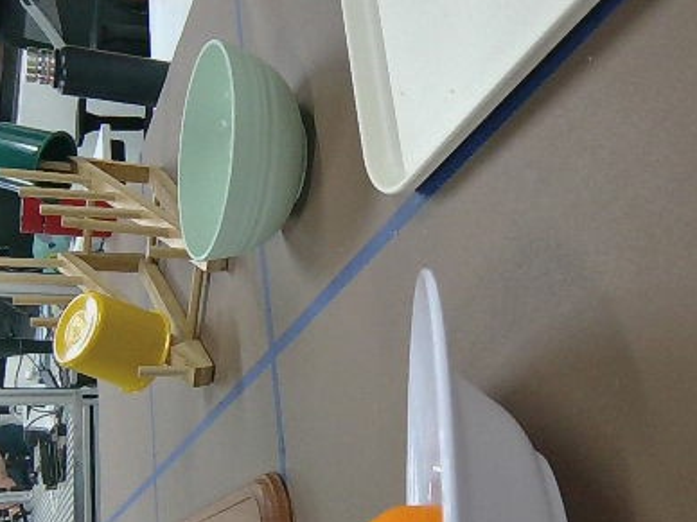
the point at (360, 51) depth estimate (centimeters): 41.5
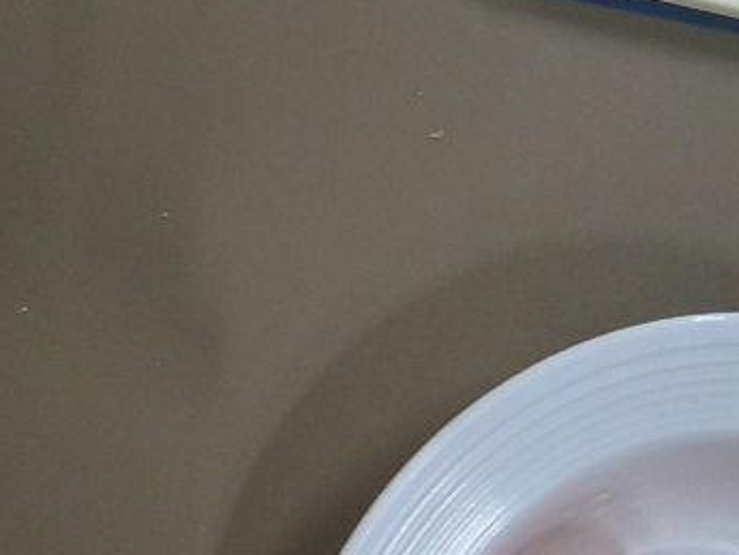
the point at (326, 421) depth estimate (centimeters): 25.3
